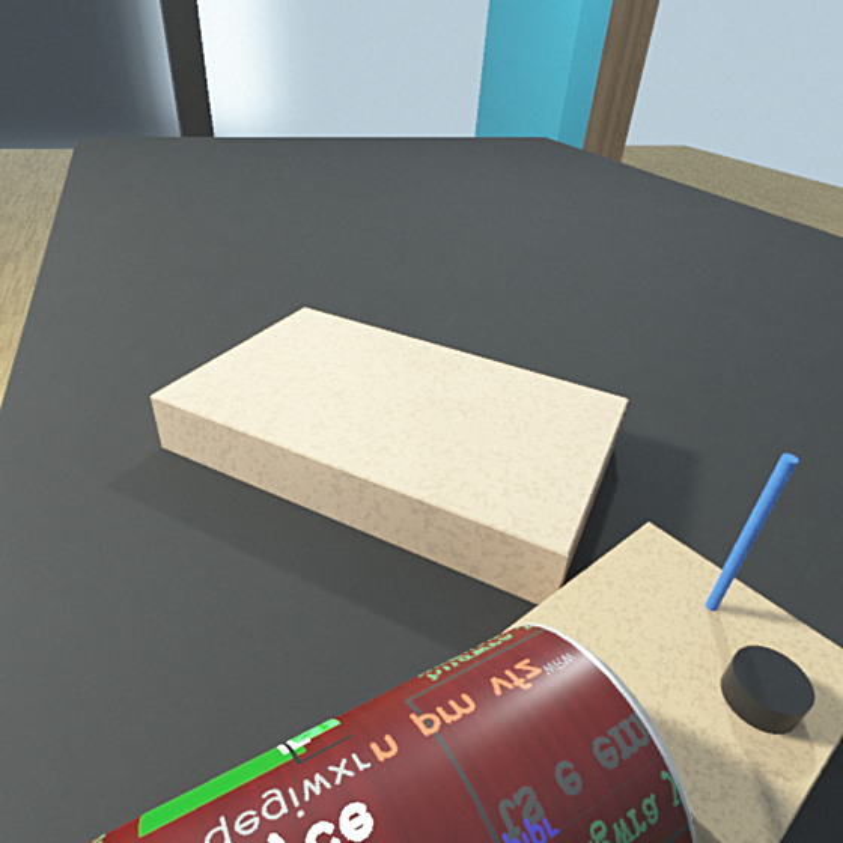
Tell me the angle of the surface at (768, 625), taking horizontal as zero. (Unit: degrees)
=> 0°
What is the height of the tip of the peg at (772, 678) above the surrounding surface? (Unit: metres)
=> 0.010 meters
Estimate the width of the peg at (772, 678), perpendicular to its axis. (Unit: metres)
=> 0.021 meters
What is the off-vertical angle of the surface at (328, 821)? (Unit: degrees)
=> 85°
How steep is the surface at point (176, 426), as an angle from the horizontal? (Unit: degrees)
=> 90°
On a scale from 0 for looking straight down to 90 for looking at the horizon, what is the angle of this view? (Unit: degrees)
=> 56°
